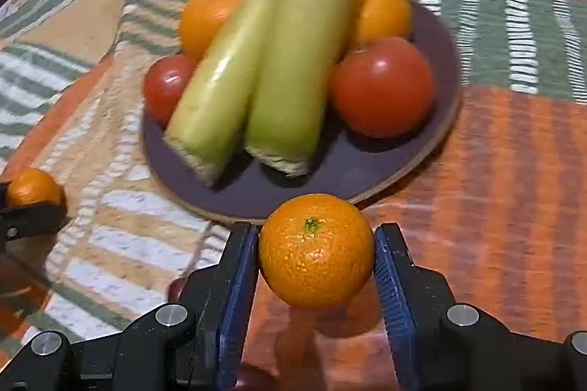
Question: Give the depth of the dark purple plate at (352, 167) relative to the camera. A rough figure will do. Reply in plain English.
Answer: The range from the camera to the dark purple plate at (352, 167) is 20 centimeters.

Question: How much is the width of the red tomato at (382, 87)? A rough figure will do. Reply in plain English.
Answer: The red tomato at (382, 87) is roughly 5 centimeters across.

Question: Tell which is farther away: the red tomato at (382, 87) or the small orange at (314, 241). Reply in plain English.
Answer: Out of the red tomato at (382, 87) and the small orange at (314, 241), the one further from the camera is the red tomato.

